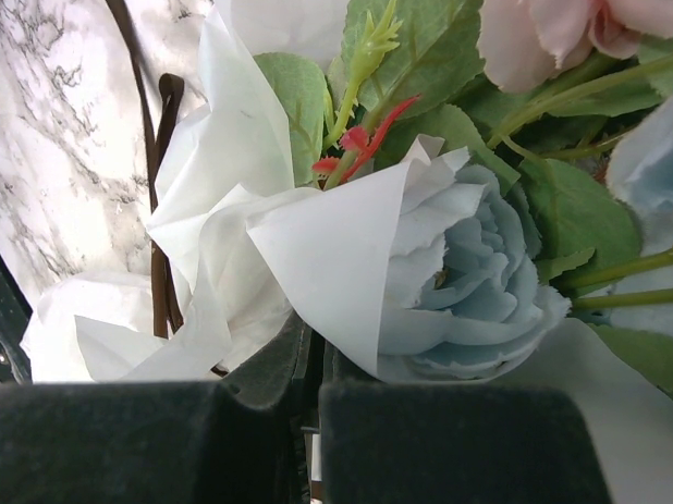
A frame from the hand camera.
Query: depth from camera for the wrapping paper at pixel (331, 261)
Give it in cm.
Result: 8.5
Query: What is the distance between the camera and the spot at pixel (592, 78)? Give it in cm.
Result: 7.1
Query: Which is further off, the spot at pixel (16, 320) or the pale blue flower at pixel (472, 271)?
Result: spot at pixel (16, 320)
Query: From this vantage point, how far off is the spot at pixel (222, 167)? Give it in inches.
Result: 4.4
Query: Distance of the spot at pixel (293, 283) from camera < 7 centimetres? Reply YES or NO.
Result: NO
